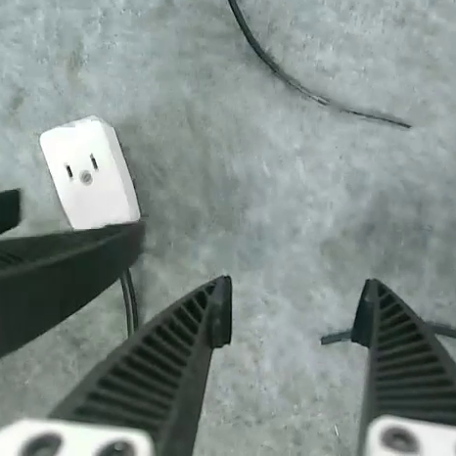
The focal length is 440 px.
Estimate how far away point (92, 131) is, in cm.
20.0
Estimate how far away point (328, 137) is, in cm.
21.7
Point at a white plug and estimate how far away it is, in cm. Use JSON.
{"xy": [81, 150], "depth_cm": 20.1}
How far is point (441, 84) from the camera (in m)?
0.217
